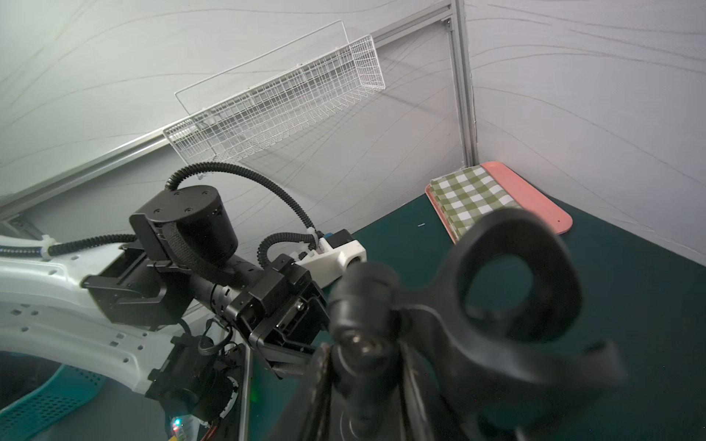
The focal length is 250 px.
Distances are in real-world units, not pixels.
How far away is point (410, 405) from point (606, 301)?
18.77 inches

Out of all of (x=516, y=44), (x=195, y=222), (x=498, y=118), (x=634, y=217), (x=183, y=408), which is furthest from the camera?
(x=498, y=118)

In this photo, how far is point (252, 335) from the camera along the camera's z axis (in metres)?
0.206

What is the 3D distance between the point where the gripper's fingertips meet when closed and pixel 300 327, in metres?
0.140

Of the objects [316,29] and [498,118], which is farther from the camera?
[498,118]

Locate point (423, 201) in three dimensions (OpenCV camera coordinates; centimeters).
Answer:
(19.0, -4.0, 71.8)

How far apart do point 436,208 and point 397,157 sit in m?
0.172

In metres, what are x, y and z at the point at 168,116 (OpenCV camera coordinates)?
(-0.399, -0.197, 0.518)

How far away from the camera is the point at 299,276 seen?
230 millimetres

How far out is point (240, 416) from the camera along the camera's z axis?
416 millimetres

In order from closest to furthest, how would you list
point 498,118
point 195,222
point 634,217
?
1. point 195,222
2. point 634,217
3. point 498,118

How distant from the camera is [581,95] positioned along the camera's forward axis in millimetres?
420

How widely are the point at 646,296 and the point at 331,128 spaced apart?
636 millimetres

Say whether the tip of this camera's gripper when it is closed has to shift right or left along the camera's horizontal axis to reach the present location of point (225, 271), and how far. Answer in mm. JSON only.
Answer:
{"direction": "left", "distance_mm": 126}

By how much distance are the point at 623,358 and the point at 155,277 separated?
1.830 feet

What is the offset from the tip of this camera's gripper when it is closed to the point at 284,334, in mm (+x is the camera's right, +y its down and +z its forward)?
(-63, 42, 114)

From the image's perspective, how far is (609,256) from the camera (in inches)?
16.49

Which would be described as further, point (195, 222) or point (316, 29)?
point (316, 29)

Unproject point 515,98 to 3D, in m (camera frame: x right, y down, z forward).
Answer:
(0.344, -0.241, 0.540)

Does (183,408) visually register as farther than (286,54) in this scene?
No

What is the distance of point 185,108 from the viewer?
1.691 feet

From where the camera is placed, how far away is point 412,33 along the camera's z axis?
0.581 m

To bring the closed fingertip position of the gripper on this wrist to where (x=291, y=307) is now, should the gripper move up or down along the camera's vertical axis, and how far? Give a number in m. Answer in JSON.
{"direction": "down", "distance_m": 0.023}

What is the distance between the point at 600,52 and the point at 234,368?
79.4 cm

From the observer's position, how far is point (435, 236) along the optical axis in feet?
1.949

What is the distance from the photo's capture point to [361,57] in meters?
0.530

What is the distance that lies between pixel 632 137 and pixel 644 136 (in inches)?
0.58
